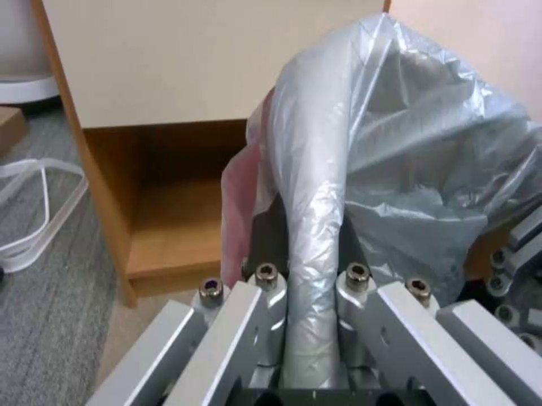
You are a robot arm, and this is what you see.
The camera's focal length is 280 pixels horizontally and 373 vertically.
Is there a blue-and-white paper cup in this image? No.
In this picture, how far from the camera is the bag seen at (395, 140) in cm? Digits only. 15.4
